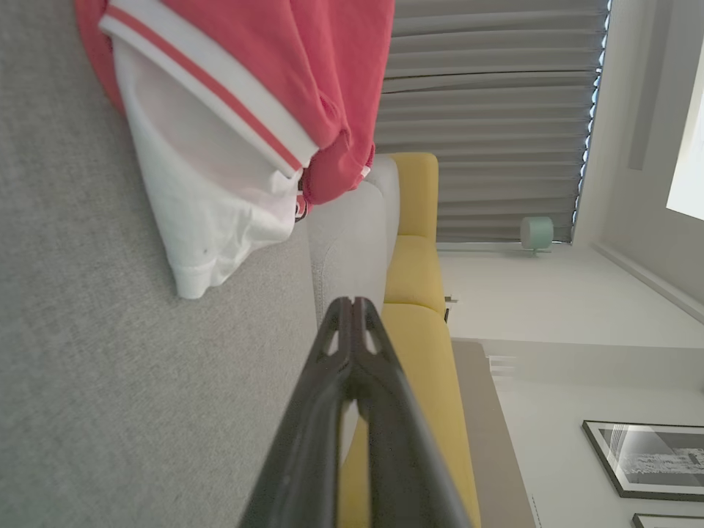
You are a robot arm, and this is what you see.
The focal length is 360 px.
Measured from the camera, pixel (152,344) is 14.7 cm away.
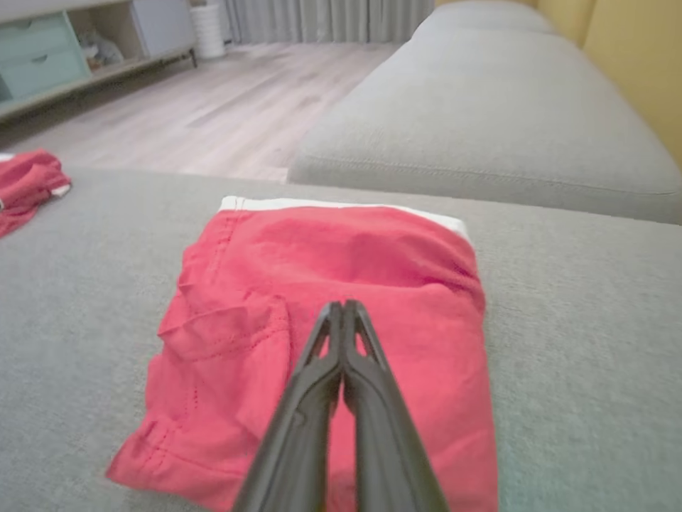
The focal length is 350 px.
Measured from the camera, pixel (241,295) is 16.4 cm away.
